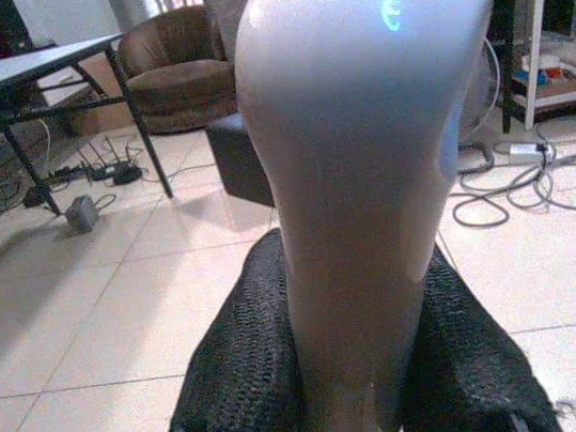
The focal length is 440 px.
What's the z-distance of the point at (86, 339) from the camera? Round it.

1.16 metres

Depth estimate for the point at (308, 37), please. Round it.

0.06 metres

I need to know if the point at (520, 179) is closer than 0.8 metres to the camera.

no

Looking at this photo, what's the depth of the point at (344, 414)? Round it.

0.07 metres

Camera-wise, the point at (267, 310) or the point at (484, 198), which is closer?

the point at (267, 310)

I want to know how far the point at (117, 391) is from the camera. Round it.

0.97 metres

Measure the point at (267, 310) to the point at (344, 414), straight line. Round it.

0.02 metres

